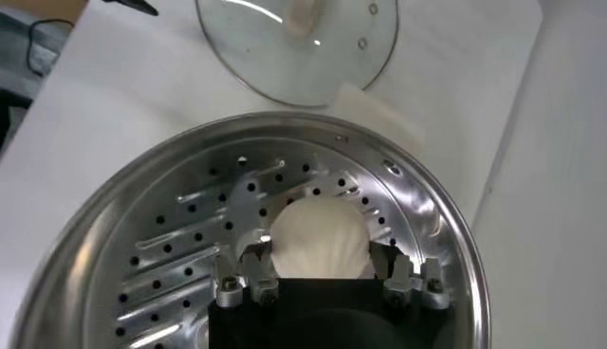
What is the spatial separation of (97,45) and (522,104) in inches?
23.76

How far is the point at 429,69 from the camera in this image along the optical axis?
458mm

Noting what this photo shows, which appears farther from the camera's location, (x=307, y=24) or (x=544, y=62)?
(x=544, y=62)

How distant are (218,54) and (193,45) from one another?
0.03m

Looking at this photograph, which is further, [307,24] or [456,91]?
[456,91]

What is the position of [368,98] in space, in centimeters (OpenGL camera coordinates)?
(8.5, 10.8, -43.2)

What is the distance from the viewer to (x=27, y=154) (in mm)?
338

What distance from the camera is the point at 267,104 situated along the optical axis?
0.40 m

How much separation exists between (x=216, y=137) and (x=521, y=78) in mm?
504

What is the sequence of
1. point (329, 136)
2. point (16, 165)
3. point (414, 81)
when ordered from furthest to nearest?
1. point (414, 81)
2. point (16, 165)
3. point (329, 136)

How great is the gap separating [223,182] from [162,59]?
20.4cm

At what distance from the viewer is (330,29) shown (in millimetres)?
418

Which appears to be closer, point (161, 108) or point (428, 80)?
point (161, 108)

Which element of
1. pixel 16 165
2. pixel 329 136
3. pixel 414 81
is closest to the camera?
pixel 329 136

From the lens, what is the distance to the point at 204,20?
38.1cm

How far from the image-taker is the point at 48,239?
1.116 feet

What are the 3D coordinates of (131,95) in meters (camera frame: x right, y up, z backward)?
(-0.207, 0.095, -0.363)

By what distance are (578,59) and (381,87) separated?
1.010ft

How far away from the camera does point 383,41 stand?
43.6 cm

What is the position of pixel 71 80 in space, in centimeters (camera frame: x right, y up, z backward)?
(-26.7, 10.9, -34.9)

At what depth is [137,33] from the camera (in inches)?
14.41

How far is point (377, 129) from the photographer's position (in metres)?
0.43

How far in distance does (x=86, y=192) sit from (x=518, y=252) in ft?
1.93
